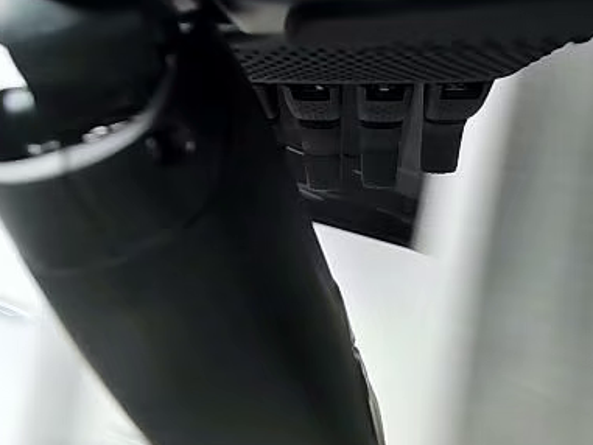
Estimate depth: point 310,344. Measure in millimetres.
Answer:
approx. 63 mm
Point 302,52 is how far from the camera (millimetres)?
Answer:
approx. 65 mm
What depth would a depth sensor at the camera report for point 391,5 (millimetres)?
Answer:
approx. 51 mm
If I'm looking through this camera, how far away is point 561,2 (millimetres)?
Answer:
approx. 49 mm
